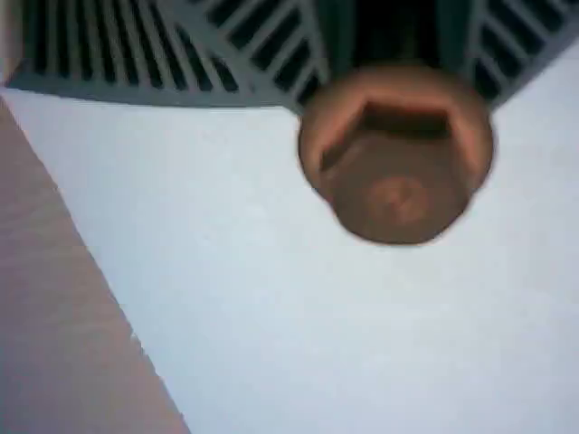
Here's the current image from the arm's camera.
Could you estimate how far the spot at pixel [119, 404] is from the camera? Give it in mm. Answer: 169 mm
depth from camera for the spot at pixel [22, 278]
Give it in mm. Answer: 168 mm
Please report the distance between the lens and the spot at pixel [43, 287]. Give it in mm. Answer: 171 mm
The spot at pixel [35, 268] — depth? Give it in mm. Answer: 172 mm
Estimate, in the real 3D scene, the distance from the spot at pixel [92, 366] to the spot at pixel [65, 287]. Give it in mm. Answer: 35 mm
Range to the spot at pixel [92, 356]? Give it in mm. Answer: 171 mm
